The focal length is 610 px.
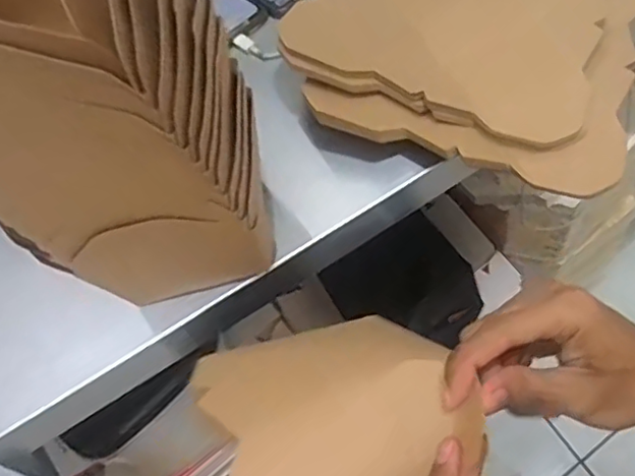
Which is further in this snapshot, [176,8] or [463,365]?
[463,365]

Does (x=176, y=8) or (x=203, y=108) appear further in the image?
(x=203, y=108)

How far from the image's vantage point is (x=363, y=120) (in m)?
0.448

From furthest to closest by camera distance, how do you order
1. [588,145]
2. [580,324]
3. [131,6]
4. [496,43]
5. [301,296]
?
[301,296] → [496,43] → [588,145] → [580,324] → [131,6]

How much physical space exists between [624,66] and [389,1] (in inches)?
8.26

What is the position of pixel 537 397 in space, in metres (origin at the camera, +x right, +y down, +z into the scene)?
(0.106, 0.077, 0.287)

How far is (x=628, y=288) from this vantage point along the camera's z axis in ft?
3.993

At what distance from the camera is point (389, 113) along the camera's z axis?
45.0cm

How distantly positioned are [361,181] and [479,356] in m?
0.294

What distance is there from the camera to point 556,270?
86.5 cm

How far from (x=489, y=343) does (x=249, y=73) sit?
0.354m

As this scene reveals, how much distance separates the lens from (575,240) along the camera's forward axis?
832 mm

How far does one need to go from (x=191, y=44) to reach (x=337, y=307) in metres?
0.578

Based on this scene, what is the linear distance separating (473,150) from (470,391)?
0.206 m

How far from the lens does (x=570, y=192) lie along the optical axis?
1.351 ft

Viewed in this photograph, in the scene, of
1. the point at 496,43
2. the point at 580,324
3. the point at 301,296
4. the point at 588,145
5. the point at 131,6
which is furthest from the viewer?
the point at 301,296

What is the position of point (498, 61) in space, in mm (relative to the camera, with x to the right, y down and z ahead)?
(144, -142, 469)

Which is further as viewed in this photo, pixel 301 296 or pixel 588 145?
pixel 301 296

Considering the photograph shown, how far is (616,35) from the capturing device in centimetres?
44.8

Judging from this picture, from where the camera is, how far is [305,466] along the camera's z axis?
29.5cm

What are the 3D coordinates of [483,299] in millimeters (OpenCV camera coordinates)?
(222, 83, 800)

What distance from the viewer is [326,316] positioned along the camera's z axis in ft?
2.714

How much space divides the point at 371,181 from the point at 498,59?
0.158 metres
